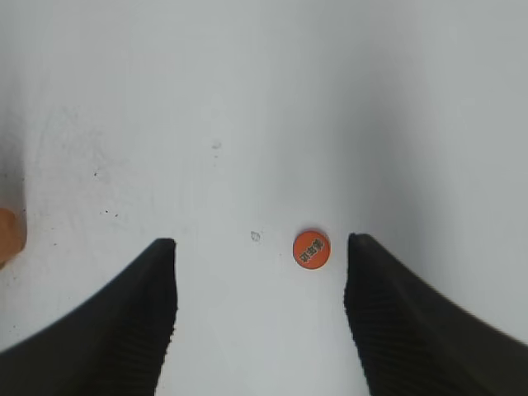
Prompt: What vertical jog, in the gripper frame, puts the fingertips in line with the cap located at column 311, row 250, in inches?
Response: In the end effector's frame, the vertical correction needed to align with the cap located at column 311, row 250 is 4.0 inches down.

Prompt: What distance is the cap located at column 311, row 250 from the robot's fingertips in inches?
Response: I'd put it at 7.7 inches.

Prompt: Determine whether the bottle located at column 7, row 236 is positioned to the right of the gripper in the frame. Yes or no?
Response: no

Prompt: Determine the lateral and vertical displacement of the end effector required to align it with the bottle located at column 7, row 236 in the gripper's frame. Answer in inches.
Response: It's 8.4 inches left and 4.4 inches down in the gripper's frame.

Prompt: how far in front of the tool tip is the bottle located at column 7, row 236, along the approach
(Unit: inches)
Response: About 8.0 inches.

